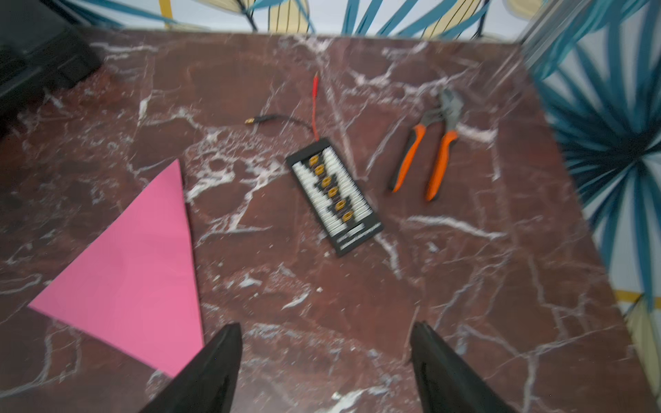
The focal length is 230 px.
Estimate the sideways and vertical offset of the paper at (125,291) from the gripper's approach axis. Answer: 23.5 cm left; 11.9 cm down
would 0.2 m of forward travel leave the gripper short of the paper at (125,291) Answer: Nope
